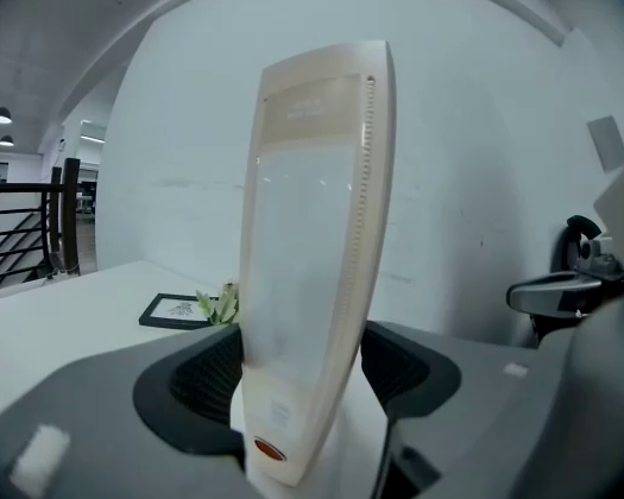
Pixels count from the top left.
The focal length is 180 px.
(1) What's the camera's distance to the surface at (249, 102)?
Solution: Depth: 0.371 metres.
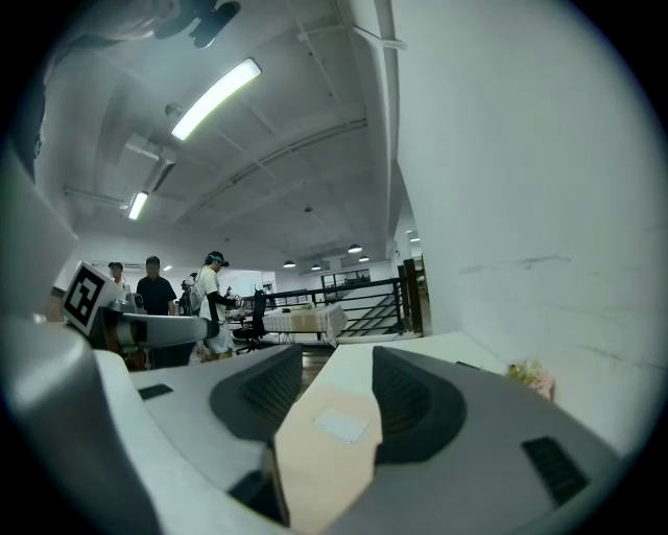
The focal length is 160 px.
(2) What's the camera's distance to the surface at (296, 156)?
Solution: Depth: 2.570 metres.
